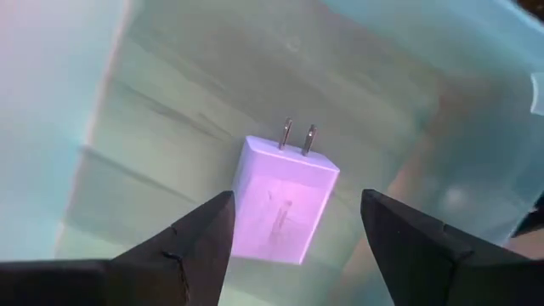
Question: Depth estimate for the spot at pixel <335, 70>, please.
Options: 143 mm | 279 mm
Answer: 143 mm

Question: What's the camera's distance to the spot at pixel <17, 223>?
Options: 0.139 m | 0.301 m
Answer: 0.139 m

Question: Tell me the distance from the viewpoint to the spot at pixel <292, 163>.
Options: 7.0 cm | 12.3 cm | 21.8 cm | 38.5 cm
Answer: 12.3 cm

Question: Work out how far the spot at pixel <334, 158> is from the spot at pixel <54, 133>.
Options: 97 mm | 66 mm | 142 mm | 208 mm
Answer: 142 mm

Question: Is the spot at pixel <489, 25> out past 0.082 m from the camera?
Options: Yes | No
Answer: Yes

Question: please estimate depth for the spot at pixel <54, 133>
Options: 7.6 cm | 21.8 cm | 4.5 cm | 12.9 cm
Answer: 12.9 cm

